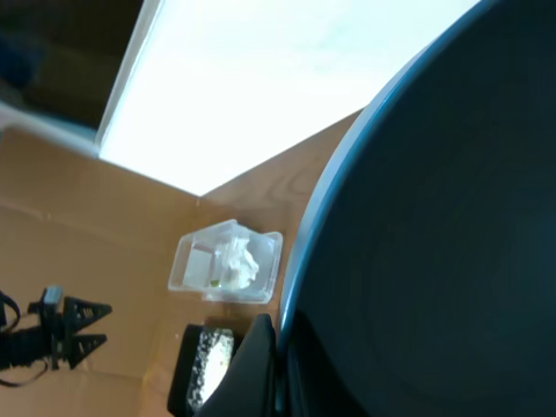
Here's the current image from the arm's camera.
the spot at pixel (35,241) depth (from camera): 42 inches
the spot at pixel (63,248) depth estimate: 43 inches
camera-to-spot at pixel (183,198) distance: 51 inches
